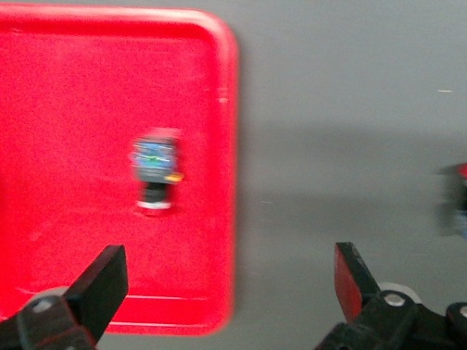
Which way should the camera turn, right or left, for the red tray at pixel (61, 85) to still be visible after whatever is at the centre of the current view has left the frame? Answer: left
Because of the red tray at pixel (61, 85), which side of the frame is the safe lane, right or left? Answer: right
